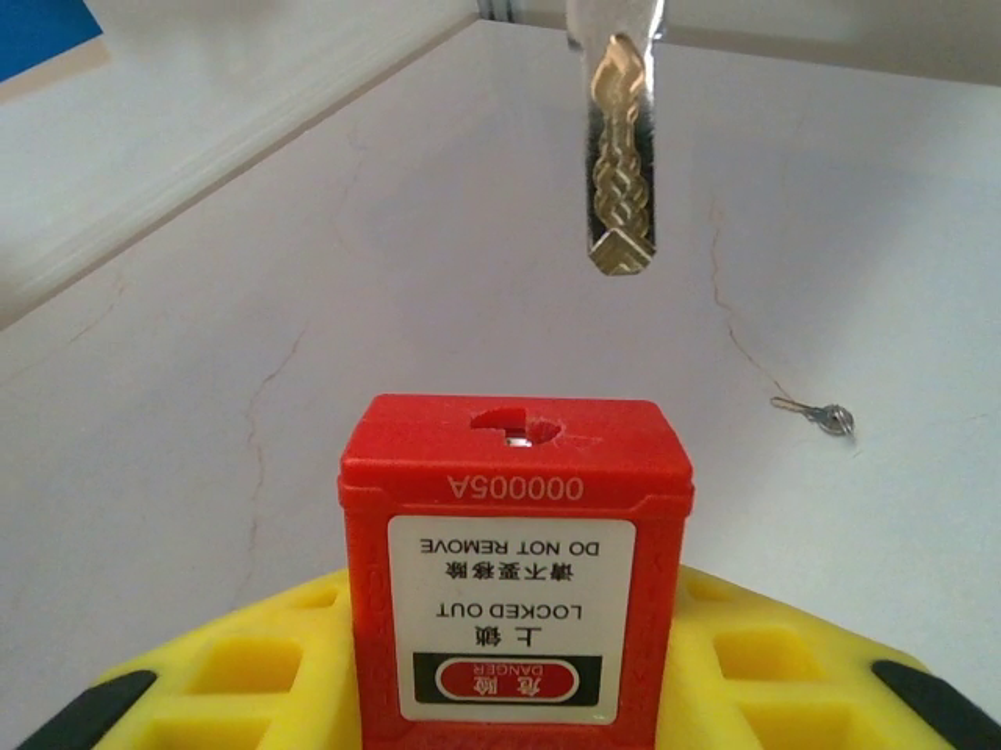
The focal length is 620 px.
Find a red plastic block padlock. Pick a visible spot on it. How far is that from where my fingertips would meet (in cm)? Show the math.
Where the fingertips would meet: at (511, 602), depth ≈ 9.4 cm
Red plastic block padlock: at (516, 524), depth ≈ 6.7 cm
Ahead = object depth - fingertip depth = 6.7 - 9.4 = -2.7 cm
Right of the fingertips ≈ 0.0 cm
Down from the fingertips ≈ -1.9 cm
Total distance = sqrt(ahead^2 + right^2 + down^2) = sqrt((-2.7)^2 + 0.0^2 + (-1.9)^2) = 3.3 cm
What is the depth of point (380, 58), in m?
0.608
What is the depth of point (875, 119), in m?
0.413
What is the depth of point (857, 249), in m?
0.338
